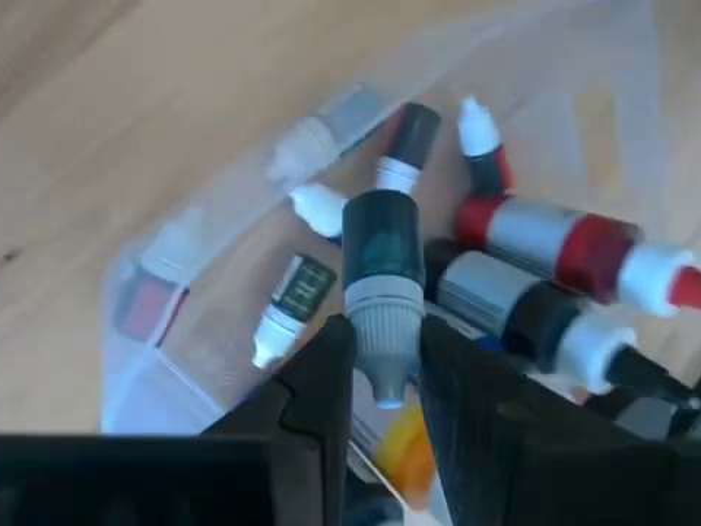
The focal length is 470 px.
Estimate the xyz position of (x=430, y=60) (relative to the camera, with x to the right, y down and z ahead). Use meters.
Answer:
(0.034, -0.087, 0.205)

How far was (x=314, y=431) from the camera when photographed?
6.0 centimetres

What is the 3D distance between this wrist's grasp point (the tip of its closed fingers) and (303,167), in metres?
0.083

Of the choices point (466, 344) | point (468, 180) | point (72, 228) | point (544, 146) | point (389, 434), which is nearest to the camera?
point (466, 344)

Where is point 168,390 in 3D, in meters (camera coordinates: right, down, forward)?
(-0.073, 0.051, 0.187)

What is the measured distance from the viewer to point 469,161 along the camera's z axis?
0.223 metres

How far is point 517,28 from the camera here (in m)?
0.228

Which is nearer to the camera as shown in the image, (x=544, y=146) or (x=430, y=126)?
(x=430, y=126)

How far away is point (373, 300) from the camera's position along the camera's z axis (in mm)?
96

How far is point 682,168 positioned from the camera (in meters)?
0.368

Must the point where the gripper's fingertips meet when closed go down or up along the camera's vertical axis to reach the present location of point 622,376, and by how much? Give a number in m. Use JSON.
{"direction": "down", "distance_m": 0.020}

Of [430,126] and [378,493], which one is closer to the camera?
[378,493]

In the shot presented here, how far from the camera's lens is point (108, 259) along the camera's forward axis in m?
0.158

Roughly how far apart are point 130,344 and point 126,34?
10.6 centimetres

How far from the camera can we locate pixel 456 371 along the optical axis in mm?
77

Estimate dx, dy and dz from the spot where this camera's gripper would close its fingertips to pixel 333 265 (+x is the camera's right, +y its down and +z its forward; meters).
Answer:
(-0.013, -0.018, 0.103)

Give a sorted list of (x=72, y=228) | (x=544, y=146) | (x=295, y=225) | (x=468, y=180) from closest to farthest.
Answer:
(x=72, y=228) < (x=295, y=225) < (x=468, y=180) < (x=544, y=146)

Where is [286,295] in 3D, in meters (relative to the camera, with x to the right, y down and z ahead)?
(-0.025, 0.013, 0.183)

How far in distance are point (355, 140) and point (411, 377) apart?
103mm

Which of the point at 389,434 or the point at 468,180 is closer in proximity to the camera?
the point at 389,434

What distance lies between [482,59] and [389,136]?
0.204 ft

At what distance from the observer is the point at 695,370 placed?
548 mm

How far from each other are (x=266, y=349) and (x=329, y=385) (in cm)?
11.8

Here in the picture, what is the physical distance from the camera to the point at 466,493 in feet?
0.245

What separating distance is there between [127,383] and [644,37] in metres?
0.335

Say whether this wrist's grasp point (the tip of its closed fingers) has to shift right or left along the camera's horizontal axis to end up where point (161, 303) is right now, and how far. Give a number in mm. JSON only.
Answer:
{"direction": "left", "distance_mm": 68}
